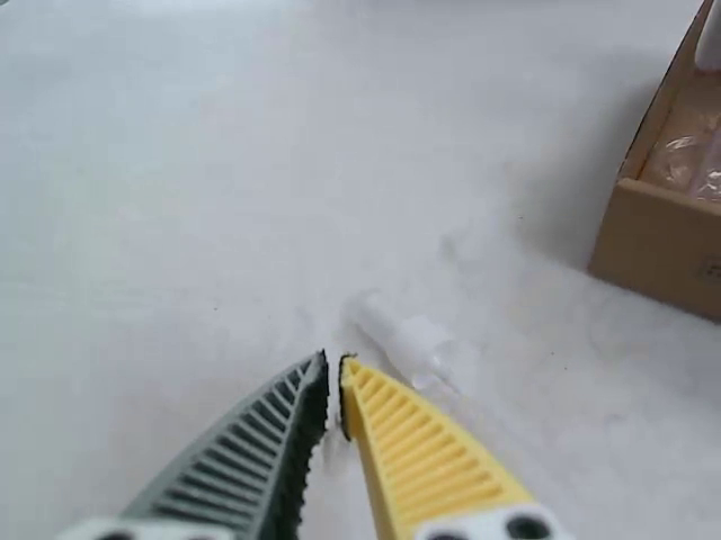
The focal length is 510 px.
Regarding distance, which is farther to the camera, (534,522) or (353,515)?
(353,515)

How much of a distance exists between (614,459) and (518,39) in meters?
0.22

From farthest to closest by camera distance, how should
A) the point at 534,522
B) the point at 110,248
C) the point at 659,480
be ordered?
the point at 110,248
the point at 659,480
the point at 534,522

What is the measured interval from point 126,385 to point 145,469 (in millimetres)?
33

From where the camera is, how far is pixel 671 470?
158 millimetres

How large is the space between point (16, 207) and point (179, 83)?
0.358 feet

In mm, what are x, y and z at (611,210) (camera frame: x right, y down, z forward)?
(84, -18, 165)

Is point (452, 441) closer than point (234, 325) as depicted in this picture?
Yes

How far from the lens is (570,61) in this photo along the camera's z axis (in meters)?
0.26

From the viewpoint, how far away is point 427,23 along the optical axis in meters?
0.30

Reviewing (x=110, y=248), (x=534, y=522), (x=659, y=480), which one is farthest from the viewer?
(x=110, y=248)

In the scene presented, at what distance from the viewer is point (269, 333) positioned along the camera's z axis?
0.20 meters

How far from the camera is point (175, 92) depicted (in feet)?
0.95

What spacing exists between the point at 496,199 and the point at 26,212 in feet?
0.73

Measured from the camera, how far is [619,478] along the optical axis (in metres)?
0.16

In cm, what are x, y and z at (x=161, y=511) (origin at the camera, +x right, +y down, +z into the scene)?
(-2.9, 3.7, 7.8)

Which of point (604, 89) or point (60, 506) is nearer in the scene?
point (60, 506)

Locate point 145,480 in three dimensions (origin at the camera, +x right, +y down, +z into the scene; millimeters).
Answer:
(-69, 72, 173)

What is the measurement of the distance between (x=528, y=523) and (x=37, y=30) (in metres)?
0.41

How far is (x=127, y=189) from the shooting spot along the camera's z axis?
249 millimetres

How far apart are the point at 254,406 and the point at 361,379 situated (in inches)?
1.12

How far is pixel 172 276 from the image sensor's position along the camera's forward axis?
217 millimetres

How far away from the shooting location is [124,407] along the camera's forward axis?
188mm
